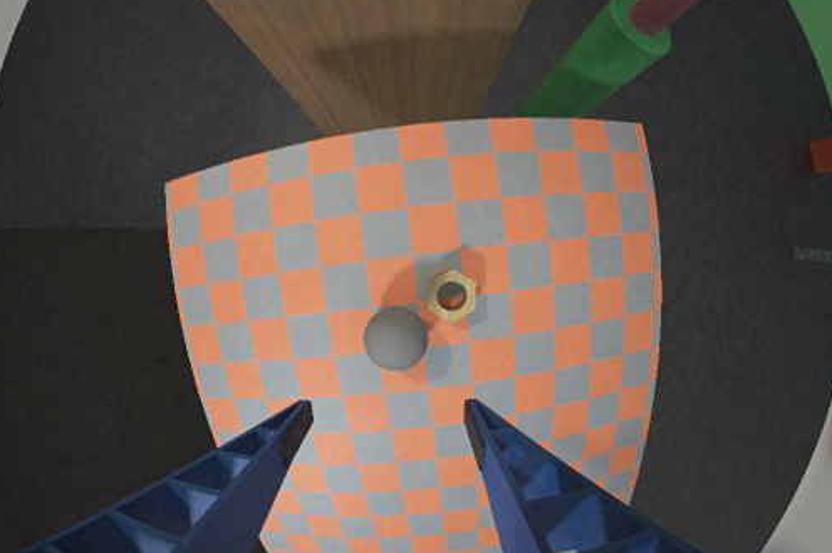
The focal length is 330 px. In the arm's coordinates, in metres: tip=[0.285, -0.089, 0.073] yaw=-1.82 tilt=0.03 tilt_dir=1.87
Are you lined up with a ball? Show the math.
Ball: at (396, 339)
Spot straight below the gripper: (400, 335)
Error right in the picture ≈ -0.002 m
Error up in the picture ≈ -0.003 m
Picture right, in the arm's axes = (cos(yaw), sin(yaw)) = (cos(-1.82), sin(-1.82)) = (-0.247, -0.969)
Picture up, in the arm's axes = (-sin(yaw), cos(yaw)) = (0.969, -0.247)
Move = error right · picture right + error up · picture up = -0.002 · (-0.247, -0.969) + (-0.003) · (0.969, -0.247) = (-0.002, 0.003) m
New position = tip + move = (0.285, -0.089) + (-0.002, 0.003) = (0.283, -0.086) m
Length of the move = √((-0.002)² + 0.003²) = 0.004 m
Lined up (within 0.02 m)? 0.004 < 0.02, so yes
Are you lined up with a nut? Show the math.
Nut: at (458, 310)
Spot straight below the gripper: (400, 335)
Error right in the picture ≈ 0.047 m
Error up in the picture ≈ 0.012 m
Picture right, in the arm's axes = (cos(yaw), sin(yaw)) = (cos(-1.82), sin(-1.82)) = (-0.247, -0.969)
Picture up, in the arm's axes = (-sin(yaw), cos(yaw)) = (0.969, -0.247)
Move = error right · picture right + error up · picture up = 0.047 · (-0.247, -0.969) + 0.012 · (0.969, -0.247) = (0.000, -0.049) m
New position = tip + move = (0.285, -0.089) + (0.000, -0.049) = (0.285, -0.138) m
Length of the move = √(0.000² + (-0.049)²) = 0.049 m
Lined up (within 0.02 m)? 0.049 ≥ 0.02, so no
